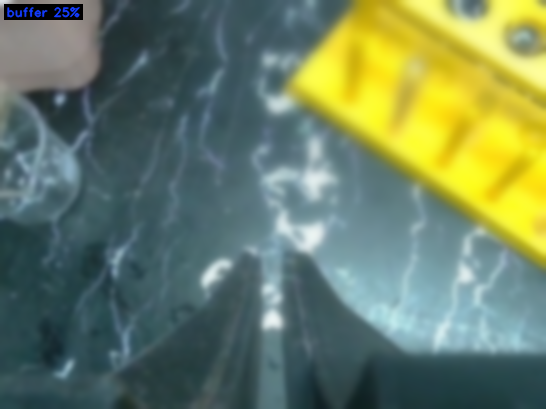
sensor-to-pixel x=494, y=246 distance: 370 millimetres
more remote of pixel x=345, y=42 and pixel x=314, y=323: pixel x=345, y=42
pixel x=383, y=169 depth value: 385 millimetres
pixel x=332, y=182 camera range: 385 millimetres
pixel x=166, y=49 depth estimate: 414 millimetres
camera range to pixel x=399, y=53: 388 millimetres
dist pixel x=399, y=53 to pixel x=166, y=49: 143 millimetres
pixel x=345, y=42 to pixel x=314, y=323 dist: 319 millimetres
